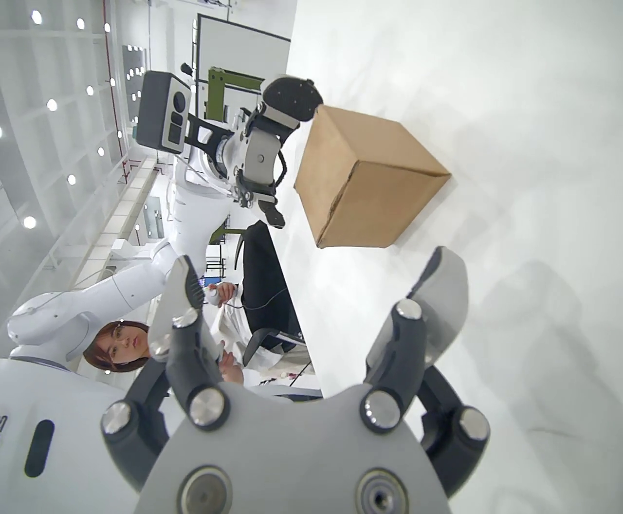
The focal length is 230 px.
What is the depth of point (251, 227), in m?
0.815
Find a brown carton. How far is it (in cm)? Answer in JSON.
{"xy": [366, 177], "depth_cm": 15.0}
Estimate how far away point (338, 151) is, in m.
0.158
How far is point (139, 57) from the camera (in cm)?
515.2
